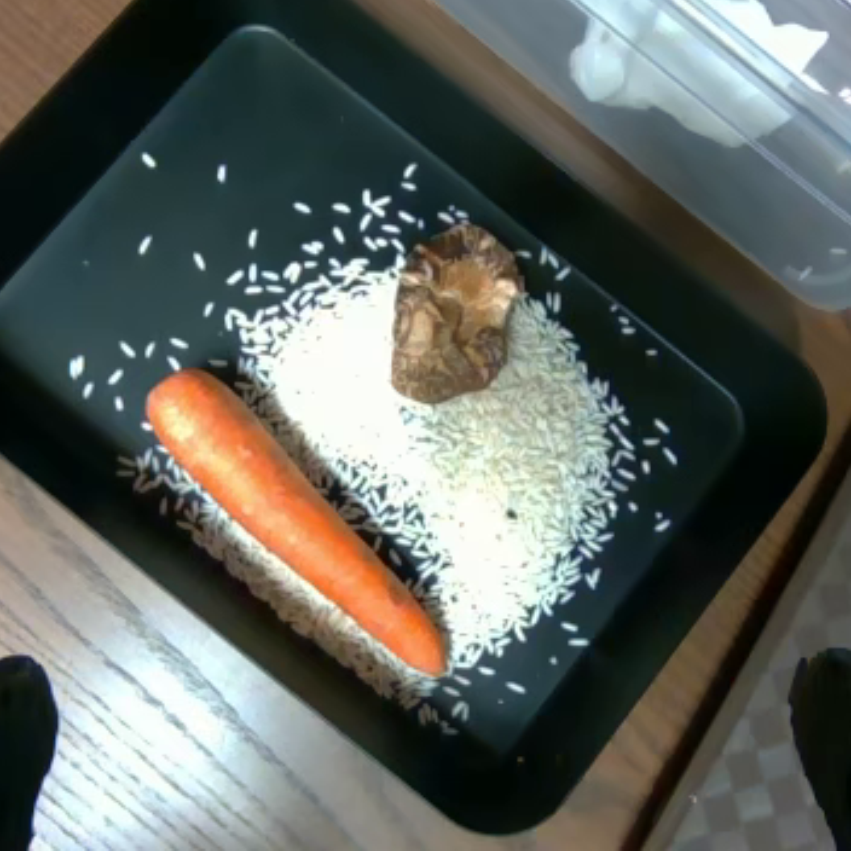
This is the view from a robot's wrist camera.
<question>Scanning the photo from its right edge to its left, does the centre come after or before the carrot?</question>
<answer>before</answer>
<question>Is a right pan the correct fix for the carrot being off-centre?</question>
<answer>no</answer>
